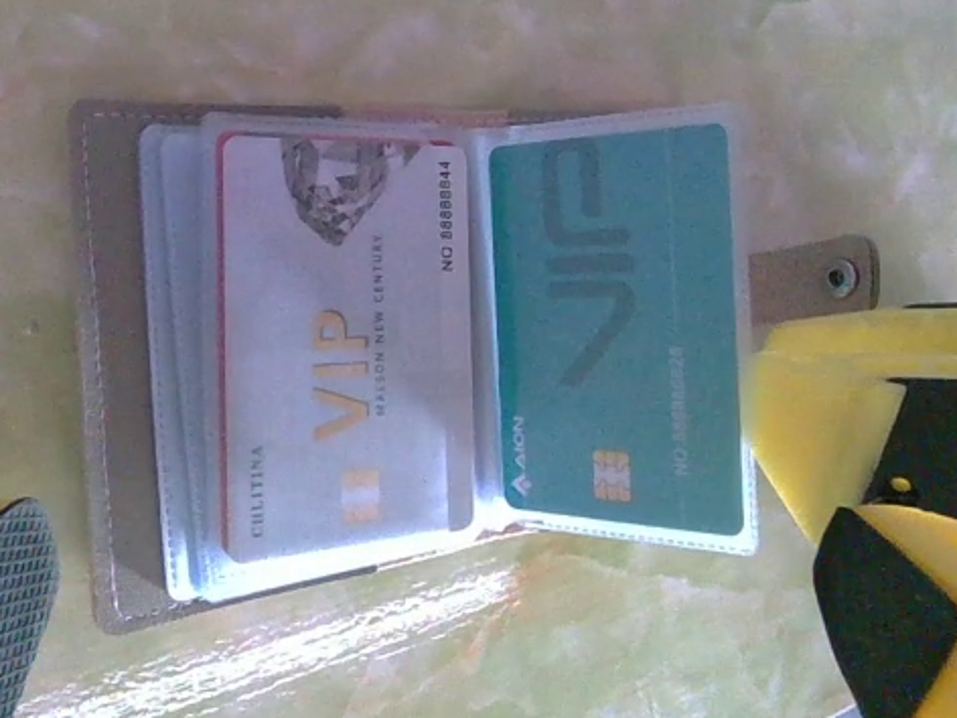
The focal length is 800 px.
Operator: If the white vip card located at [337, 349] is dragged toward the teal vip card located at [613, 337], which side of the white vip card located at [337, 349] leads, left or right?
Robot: Right.
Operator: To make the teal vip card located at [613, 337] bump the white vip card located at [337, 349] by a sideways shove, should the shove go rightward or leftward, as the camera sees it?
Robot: Leftward.
